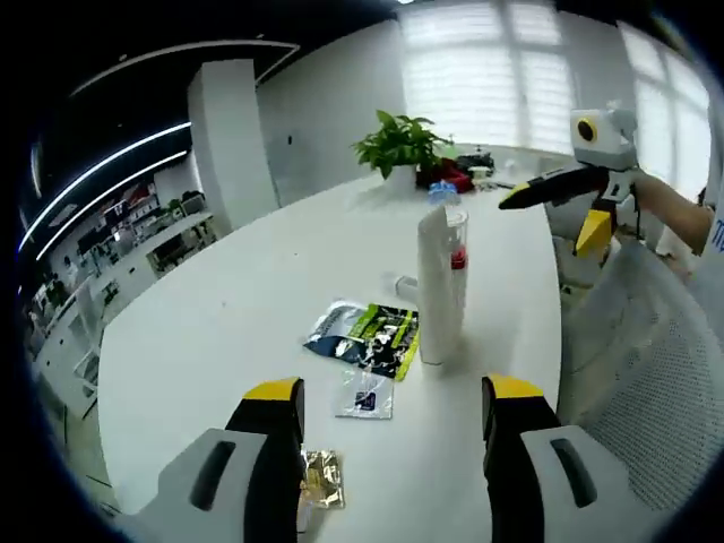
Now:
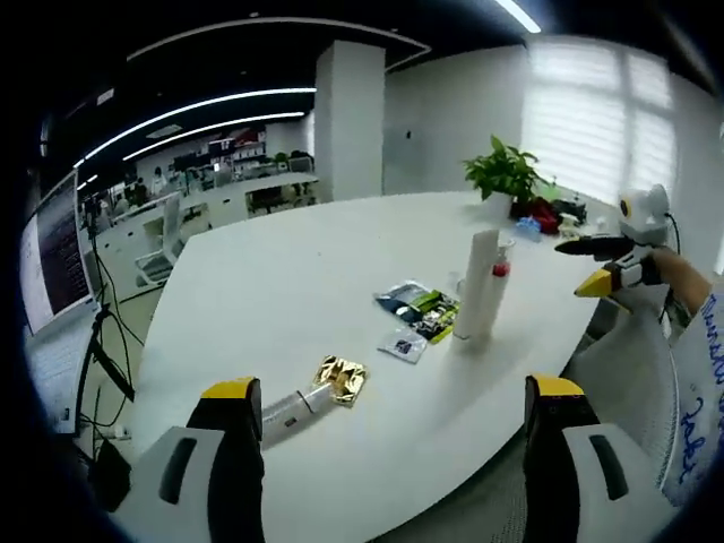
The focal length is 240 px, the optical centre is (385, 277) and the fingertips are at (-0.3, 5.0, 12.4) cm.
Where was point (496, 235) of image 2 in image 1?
[443, 215]
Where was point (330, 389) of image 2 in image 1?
[307, 497]
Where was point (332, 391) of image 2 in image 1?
[310, 499]
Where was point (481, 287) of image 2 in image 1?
[443, 291]
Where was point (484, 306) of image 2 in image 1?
[451, 312]
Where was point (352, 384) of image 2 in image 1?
[331, 479]
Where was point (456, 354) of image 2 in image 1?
[436, 386]
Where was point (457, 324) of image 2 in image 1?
[424, 347]
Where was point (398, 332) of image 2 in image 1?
[350, 381]
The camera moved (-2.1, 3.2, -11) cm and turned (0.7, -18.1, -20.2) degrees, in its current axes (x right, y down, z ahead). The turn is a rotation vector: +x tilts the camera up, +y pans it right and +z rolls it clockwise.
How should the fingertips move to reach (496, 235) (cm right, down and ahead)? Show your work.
In image 1: (443, 215)
Lens distortion: too large to triangulate
Depth by eye ≈ 26.8 cm
Right of the camera ≈ 13.5 cm
Down from the camera ≈ -5.1 cm
From the fingertips = (right, down, depth) - fingertips = (13.5, -5.1, 26.8) - (-0.3, 5.0, 12.4) = (13.8, -10.1, 14.4) cm
Would the fingertips close on that exact spot? no
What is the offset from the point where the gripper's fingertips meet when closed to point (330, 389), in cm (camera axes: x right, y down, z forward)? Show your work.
In image 1: (307, 497)
Lens distortion: too large to triangulate
Depth by eye ≈ 26.9 cm
Right of the camera ≈ -6.8 cm
Down from the camera ≈ 13.9 cm
From the fingertips = (right, down, depth) - fingertips = (-6.8, 13.9, 26.9) - (-0.3, 5.0, 12.4) = (-6.5, 8.9, 14.5) cm
Would the fingertips close on that exact spot? no
